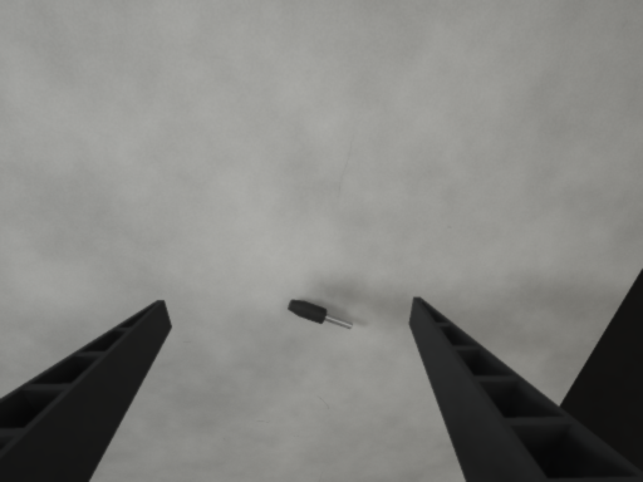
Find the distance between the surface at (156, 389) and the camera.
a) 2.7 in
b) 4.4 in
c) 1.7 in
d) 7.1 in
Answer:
d)
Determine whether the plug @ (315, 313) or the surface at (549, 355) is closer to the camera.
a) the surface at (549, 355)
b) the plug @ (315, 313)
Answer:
b)
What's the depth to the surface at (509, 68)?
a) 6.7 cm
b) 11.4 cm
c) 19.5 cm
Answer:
b)
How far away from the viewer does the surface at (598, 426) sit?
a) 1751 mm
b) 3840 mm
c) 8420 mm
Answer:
a)
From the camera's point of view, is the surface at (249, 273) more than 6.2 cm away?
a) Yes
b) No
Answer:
a)
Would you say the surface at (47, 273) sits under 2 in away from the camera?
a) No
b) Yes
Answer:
a)
